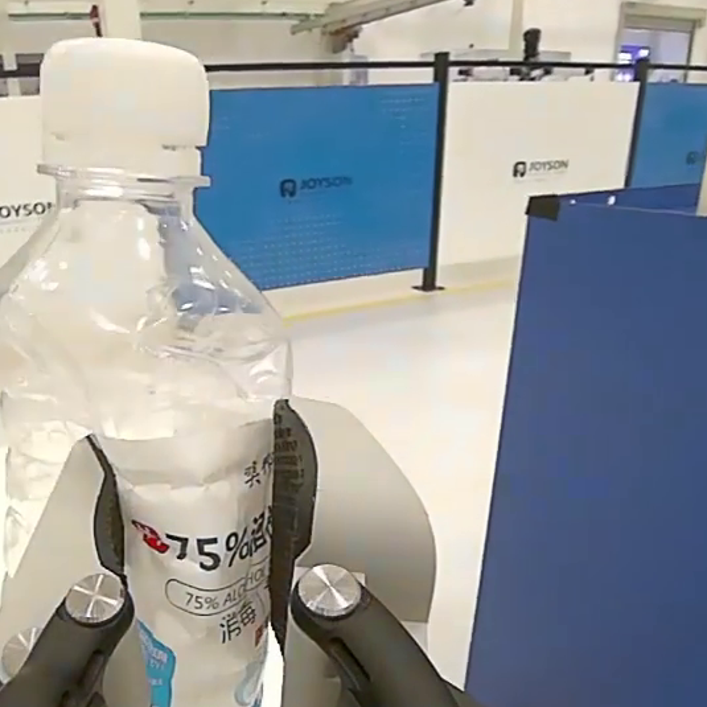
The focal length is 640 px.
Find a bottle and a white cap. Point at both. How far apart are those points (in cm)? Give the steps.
Bottle: at (124, 332), depth ~ 10.3 cm
White cap: at (119, 103), depth ~ 9.8 cm
Gap across the image ~ 3.5 cm
Depth gap = 10.3 - 9.8 = 0.5 cm
Total distance = sqrt(gap across the image**2 + depth gap**2) = sqrt(3.5**2 + 0.5**2) = 3.5 cm
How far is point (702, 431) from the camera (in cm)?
39.9
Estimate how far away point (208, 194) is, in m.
2.851
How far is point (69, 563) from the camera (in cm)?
9.2
